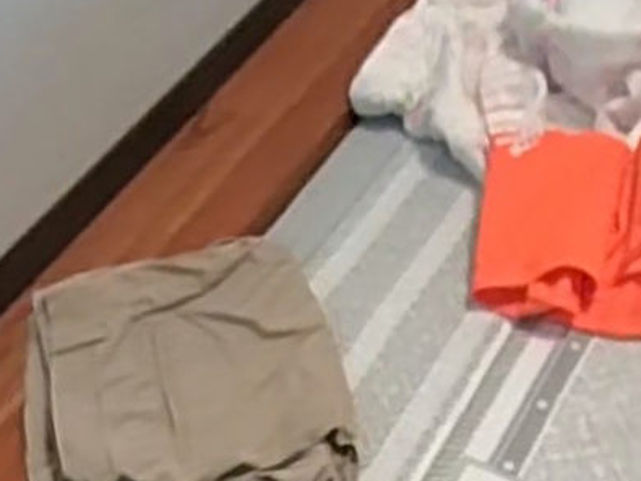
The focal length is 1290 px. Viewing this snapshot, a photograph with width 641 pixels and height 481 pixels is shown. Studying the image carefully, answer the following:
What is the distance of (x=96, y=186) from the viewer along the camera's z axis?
222.3 centimetres

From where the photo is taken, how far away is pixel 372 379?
1159 millimetres

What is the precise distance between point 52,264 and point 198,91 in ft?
1.493

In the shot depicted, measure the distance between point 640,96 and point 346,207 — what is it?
334mm

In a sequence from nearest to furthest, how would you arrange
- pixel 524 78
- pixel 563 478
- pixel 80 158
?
pixel 563 478
pixel 524 78
pixel 80 158

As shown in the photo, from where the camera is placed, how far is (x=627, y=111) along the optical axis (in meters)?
1.324

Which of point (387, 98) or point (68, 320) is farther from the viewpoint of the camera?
point (387, 98)

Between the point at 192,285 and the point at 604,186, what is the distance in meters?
0.405

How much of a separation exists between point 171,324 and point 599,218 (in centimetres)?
41.1

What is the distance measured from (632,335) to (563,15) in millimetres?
386

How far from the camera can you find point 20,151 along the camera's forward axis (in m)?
2.154

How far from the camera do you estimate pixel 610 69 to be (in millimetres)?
1315

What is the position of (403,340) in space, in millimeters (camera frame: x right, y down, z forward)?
(77, 92, 1192)

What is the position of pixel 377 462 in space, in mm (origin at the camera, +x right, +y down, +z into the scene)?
(48, 186, 1090)

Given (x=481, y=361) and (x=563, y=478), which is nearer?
(x=563, y=478)

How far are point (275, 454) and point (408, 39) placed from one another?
548 mm

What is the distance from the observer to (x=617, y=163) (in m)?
1.253

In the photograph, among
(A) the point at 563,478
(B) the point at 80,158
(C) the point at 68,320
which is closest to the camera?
(A) the point at 563,478

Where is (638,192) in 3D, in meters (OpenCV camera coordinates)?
(0.305, -0.046, 1.219)

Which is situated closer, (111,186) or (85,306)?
(85,306)

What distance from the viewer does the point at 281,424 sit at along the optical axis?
1.098 meters

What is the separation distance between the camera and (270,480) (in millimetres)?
1057

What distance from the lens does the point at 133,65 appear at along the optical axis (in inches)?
91.43
